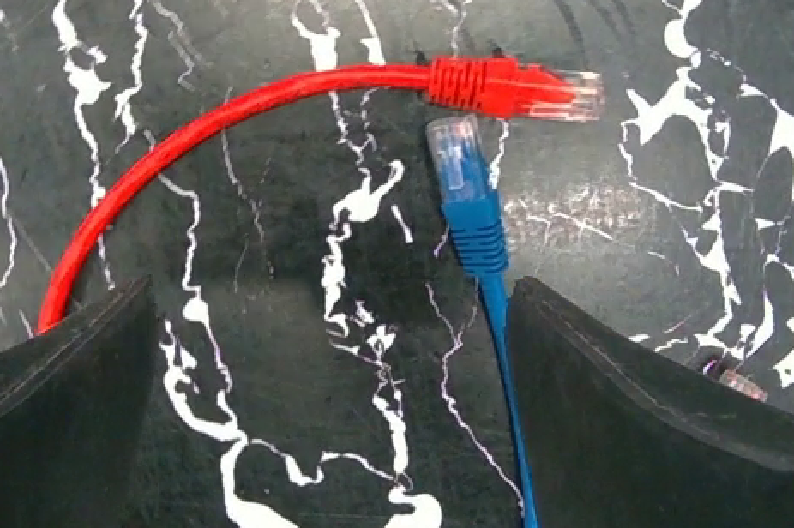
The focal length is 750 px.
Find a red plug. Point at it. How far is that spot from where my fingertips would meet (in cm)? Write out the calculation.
Where the fingertips would meet: at (301, 288), depth ≈ 14.9 cm
Red plug: at (493, 88), depth ≈ 18.3 cm
Ahead = object depth − fingertip depth = 18.3 − 14.9 = 3.4 cm
Right of the fingertips ≈ 4.5 cm
Down from the fingertips ≈ -4.5 cm
Distance = √(ahead² + right² + down²) = √(3.4² + 4.5² + (-4.5)²) = 7.2 cm
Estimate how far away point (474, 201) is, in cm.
19.1
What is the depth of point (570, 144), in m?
0.198
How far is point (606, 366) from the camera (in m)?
0.098
